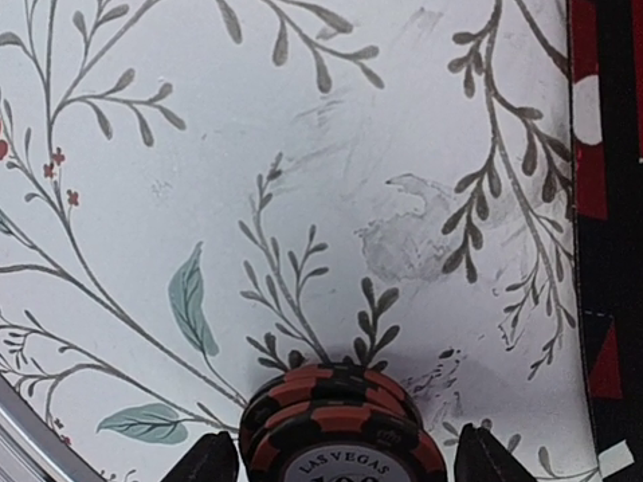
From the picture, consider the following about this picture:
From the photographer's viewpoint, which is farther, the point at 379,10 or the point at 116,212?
the point at 116,212

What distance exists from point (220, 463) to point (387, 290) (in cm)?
5.0

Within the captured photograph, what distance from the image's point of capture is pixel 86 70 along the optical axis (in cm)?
9.4

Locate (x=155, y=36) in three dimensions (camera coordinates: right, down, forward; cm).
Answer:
(-3.7, -4.5, 9.0)

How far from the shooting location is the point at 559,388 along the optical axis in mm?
98

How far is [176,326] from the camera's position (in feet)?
0.36

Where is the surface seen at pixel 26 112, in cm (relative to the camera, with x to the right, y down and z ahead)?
(-7.7, -3.3, 9.9)

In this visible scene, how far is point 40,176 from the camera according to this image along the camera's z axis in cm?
10.3

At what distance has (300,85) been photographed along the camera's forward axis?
8.8 cm

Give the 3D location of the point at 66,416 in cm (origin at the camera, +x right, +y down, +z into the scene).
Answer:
(-8.3, 5.8, 12.6)

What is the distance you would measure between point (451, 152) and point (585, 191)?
0.03 meters

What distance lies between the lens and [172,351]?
0.11 m

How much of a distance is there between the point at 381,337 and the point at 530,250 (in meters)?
0.04

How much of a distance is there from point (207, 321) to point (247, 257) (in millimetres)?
20

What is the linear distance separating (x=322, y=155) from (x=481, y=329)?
0.169 feet

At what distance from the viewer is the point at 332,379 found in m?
0.09

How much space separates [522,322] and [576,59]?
0.190ft

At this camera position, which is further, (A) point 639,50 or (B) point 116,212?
(B) point 116,212

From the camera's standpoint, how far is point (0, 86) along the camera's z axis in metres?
0.10

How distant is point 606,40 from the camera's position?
7.4 cm

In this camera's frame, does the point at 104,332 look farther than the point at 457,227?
Yes
